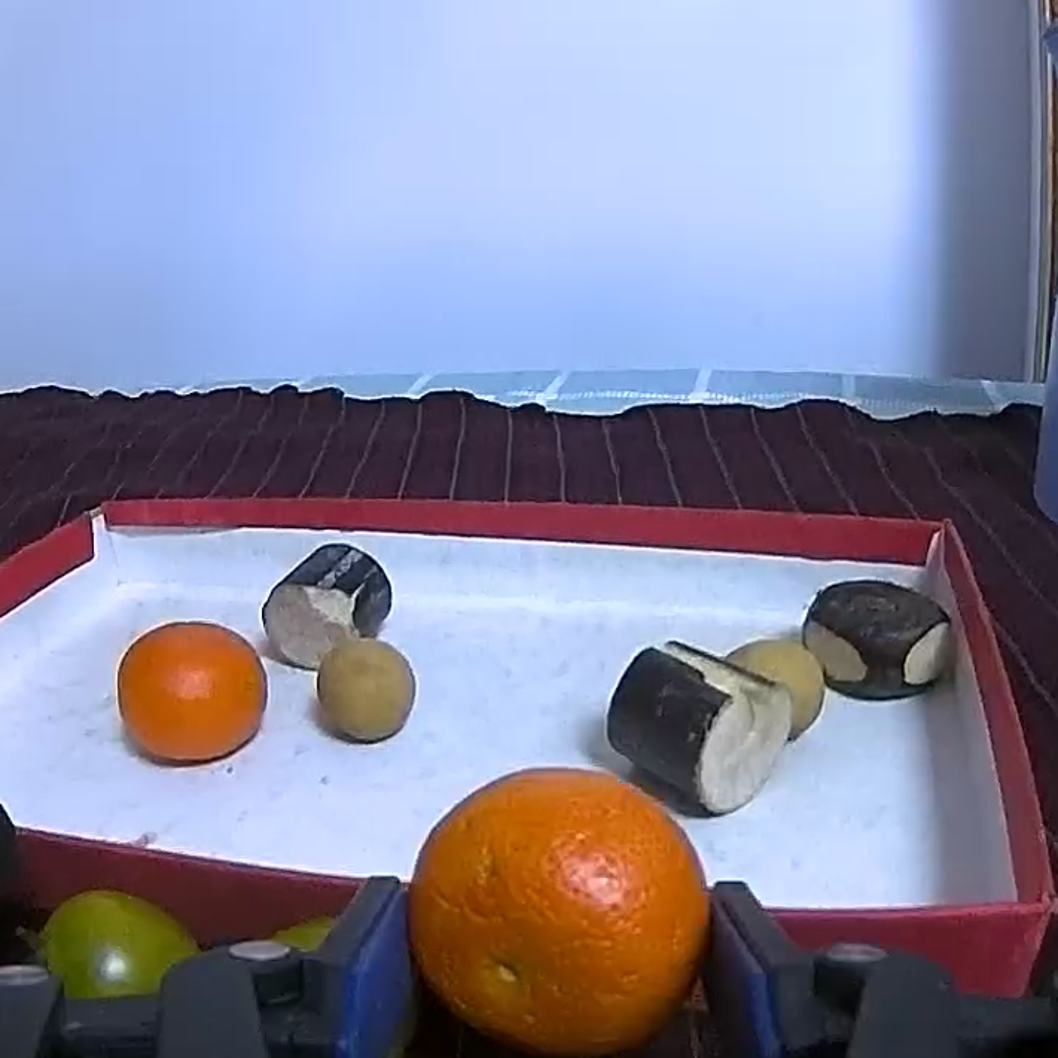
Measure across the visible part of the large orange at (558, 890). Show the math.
True size ≈ 3.6 cm
Endpoints: (558, 768), (558, 1055)
Size in pixels = 1055 − 768 = 287 px
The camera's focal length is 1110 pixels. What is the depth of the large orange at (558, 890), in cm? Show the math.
Distance = focal length × true size ÷ size in pixels = 1110 × 3.6 ÷ 287 = 13.9 cm
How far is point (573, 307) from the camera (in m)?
0.939
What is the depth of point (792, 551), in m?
0.360
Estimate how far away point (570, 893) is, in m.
0.127
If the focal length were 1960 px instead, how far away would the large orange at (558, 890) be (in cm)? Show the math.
Distance = focal length × true size ÷ size in pixels = 1960 × 3.6 ÷ 287 = 24.6 cm
